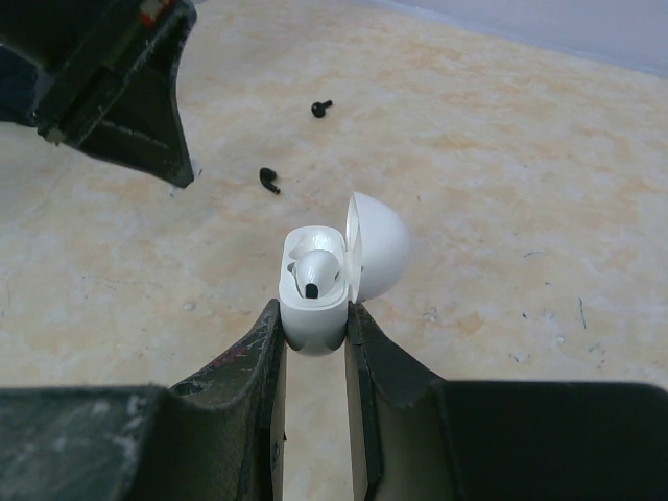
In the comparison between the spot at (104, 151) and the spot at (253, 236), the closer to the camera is the spot at (104, 151).
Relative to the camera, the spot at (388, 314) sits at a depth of 11 inches.
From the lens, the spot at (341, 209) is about 14 inches away.
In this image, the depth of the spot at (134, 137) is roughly 9 inches.
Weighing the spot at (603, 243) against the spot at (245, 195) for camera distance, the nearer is the spot at (603, 243).
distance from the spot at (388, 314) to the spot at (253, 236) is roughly 5 inches
